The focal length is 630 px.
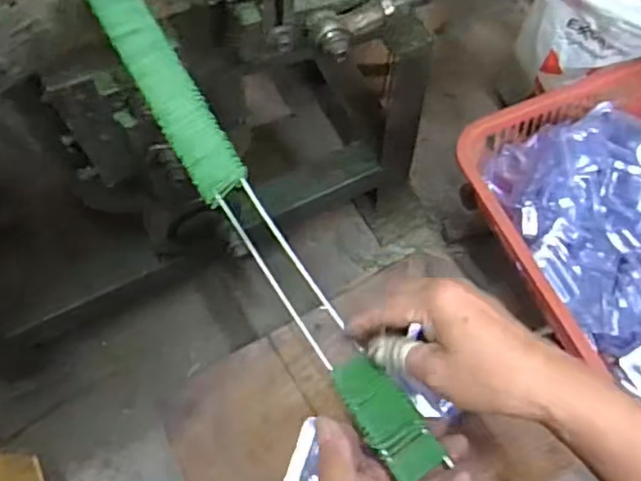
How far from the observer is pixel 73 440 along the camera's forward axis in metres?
1.105

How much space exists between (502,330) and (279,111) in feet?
3.391

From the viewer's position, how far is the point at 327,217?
47.07 inches

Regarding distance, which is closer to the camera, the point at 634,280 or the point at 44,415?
the point at 634,280

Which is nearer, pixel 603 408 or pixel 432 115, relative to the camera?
pixel 603 408

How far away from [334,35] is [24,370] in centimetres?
78.1

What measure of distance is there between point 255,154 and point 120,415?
51.2 centimetres

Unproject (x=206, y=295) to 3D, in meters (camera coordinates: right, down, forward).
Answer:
(-0.190, 0.092, 1.093)

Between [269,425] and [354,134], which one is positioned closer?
[269,425]

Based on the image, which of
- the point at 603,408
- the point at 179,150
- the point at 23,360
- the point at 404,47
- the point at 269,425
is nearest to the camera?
the point at 603,408

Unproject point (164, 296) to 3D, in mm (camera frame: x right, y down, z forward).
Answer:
(-258, 92, 1087)

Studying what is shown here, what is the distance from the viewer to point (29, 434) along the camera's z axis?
109.4cm

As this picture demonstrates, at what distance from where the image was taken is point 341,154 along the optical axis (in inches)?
41.91

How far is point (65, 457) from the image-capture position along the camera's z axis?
3.636 ft

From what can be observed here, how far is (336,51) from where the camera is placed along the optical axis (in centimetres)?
62.2

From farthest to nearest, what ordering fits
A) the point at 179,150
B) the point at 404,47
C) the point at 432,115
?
the point at 432,115 > the point at 404,47 > the point at 179,150

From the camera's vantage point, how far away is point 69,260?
47.38 inches

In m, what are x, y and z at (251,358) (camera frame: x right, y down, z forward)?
(-0.065, 0.112, 0.616)

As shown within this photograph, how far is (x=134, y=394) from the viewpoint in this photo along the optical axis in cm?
110.7

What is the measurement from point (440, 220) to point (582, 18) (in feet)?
1.571

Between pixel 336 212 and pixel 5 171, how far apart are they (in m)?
0.571

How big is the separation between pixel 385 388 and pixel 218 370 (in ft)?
0.830

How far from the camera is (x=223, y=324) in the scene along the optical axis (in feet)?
3.600
